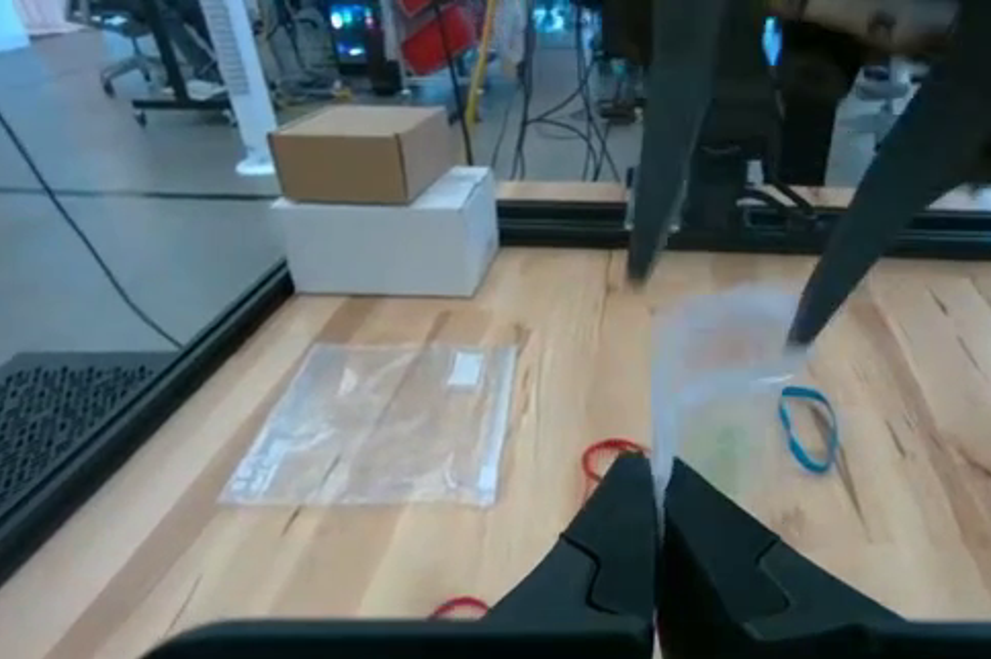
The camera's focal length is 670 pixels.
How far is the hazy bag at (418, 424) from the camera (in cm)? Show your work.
Physical span ~ 15.6 cm
Endpoints: (267, 423), (507, 425)
Span in pixels = sqrt((507 - 267)**2 + (425 - 423)**2) = 240 px
Distance = focal length * physical span / span in pixels = 670 * 15.6 / 240 = 43.5 cm
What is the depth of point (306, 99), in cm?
359.8
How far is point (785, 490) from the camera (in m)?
0.370
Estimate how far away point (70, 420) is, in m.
0.678
